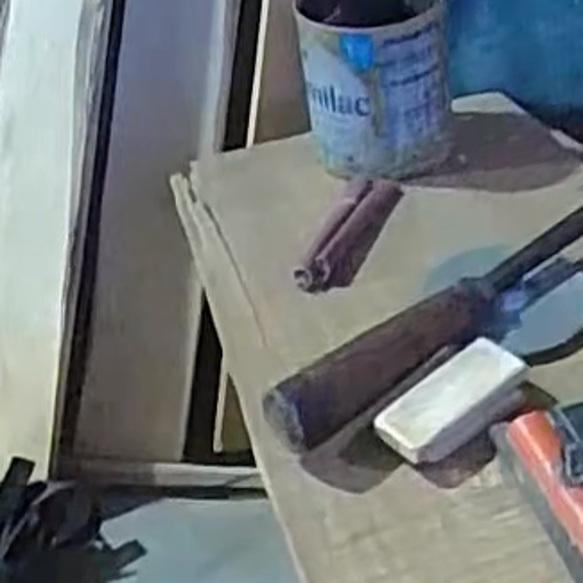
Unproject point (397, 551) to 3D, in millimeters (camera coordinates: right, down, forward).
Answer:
(47, 115, 470)

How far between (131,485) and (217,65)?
0.455m

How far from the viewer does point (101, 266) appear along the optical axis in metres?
1.006

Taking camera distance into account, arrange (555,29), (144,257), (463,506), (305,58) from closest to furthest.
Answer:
(463,506) < (305,58) < (555,29) < (144,257)

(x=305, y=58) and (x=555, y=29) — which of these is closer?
(x=305, y=58)

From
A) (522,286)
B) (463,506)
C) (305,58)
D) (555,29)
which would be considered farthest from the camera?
(555,29)

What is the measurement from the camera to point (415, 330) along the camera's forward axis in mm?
532

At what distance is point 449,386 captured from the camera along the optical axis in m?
0.515

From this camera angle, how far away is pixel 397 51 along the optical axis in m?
0.651

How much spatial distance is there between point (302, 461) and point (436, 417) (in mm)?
68

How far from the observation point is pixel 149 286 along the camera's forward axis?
981 mm

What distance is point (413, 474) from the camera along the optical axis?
19.59 inches

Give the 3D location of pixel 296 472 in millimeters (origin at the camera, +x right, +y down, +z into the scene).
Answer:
(3, 87, 514)

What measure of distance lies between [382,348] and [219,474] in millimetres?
441

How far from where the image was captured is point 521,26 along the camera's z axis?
765mm

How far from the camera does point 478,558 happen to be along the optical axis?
1.507 feet

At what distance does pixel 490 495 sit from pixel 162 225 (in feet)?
1.723

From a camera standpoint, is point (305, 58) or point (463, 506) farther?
point (305, 58)

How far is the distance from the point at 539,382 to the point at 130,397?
1.814ft

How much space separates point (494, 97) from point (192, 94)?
1.754 feet

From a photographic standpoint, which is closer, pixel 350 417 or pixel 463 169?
pixel 350 417

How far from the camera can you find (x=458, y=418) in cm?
50.4

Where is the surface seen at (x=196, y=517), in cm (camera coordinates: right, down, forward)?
(-8.1, 19.5, 92.8)
